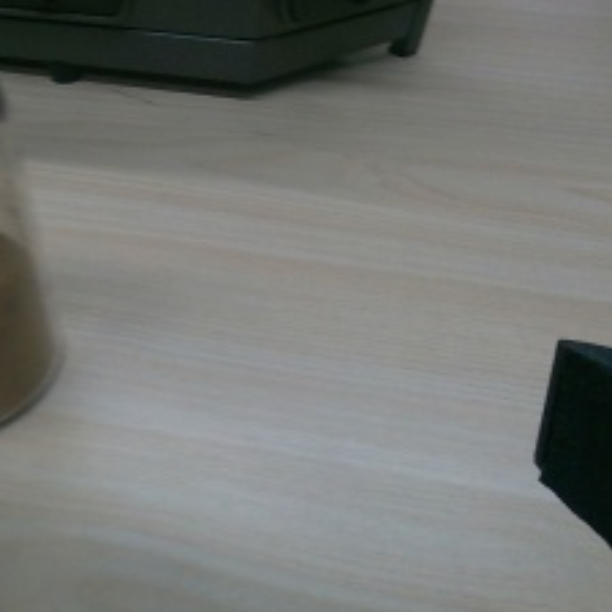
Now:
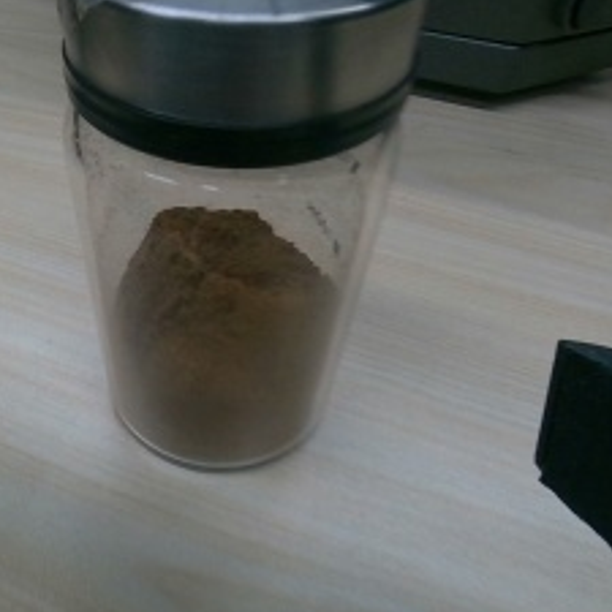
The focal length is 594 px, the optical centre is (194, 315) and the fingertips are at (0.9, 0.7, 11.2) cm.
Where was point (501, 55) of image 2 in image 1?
[241, 50]
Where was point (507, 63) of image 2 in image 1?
[248, 57]
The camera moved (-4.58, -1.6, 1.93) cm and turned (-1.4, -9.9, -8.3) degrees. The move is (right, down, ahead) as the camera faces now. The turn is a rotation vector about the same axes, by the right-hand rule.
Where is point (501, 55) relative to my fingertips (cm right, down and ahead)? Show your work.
Match in image 1: (241, 50)
Lens distortion: small
With the camera's turn undone = (241, 50) rotated by (1.4, 9.9, 8.3) degrees = (389, 40)
Parallax in x = 389 - 501 = -112 px
Pixels from centre = 389 - 194 = 195 px
Depth = (focal length * move right - pixels from centre * move ahead) / parallax = (594 * (-4.58) - 195 * 1.93) / (-112) = (-2720.52 - 376.35) / (-112) = -3096.87 / (-112) = 27.7 cm
Right of the camera ~ 14.5 cm
Down from the camera ~ -12.2 cm
From the fingertips = (right, down, depth) - fingertips = (14.5, -12.2, 27.7) - (0.9, 0.7, 11.2) = (13.6, -12.9, 16.5) cm
If I closed now, would that point be between the fingertips? no
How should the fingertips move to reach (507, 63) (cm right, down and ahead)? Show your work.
Match in image 1: (248, 57)
Lens distortion: small
With the camera's turn undone = (248, 57) rotated by (1.4, 9.9, 8.3) degrees = (395, 48)
Parallax in x = 395 - 507 = -112 px
Pixels from centre = 395 - 194 = 201 px
Depth = (focal length * move right - pixels from centre * move ahead) / parallax = (594 * (-4.58) - 201 * 1.93) / (-112) = (-2720.52 - 387.93) / (-112) = -3108.45 / (-112) = 27.8 cm
Right of the camera ~ 14.8 cm
Down from the camera ~ -11.9 cm
From the fingertips = (right, down, depth) - fingertips = (14.8, -11.9, 27.8) - (0.9, 0.7, 11.2) = (13.9, -12.6, 16.6) cm
If I closed now, would that point be between the fingertips? no
